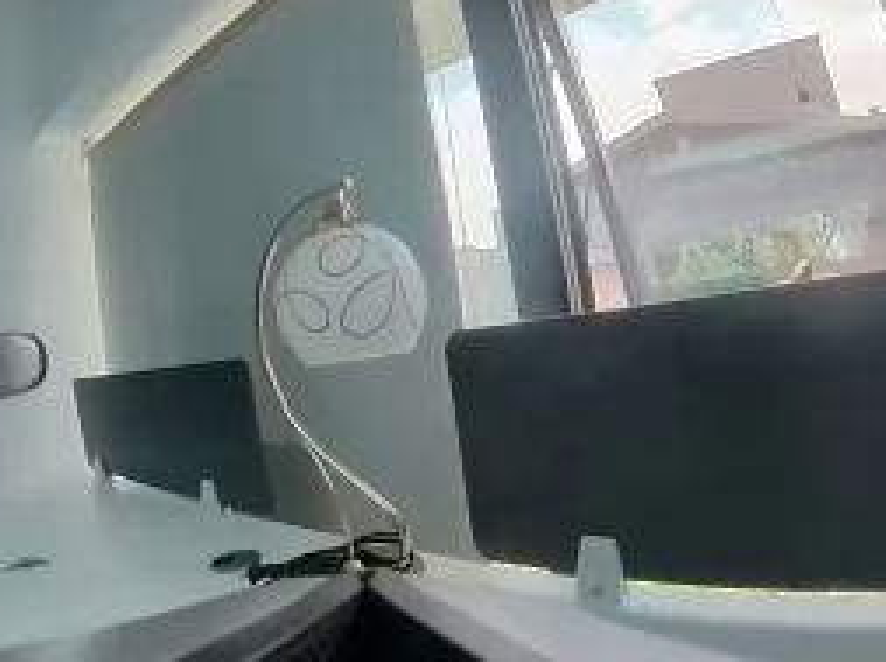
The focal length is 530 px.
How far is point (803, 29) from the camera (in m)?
0.55
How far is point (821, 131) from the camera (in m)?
0.56
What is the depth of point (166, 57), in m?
1.12
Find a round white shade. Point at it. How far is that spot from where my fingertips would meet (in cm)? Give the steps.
Where the fingertips would meet: pixel (358, 562), depth ≈ 10.7 cm
Round white shade: pixel (348, 285), depth ≈ 40.5 cm
Ahead = object depth - fingertip depth = 40.5 - 10.7 = 29.8 cm
Right of the fingertips ≈ -2.6 cm
Down from the fingertips ≈ -7.4 cm
Distance = sqrt(ahead^2 + right^2 + down^2) = sqrt(29.8^2 + (-2.6)^2 + (-7.4)^2) = 30.8 cm
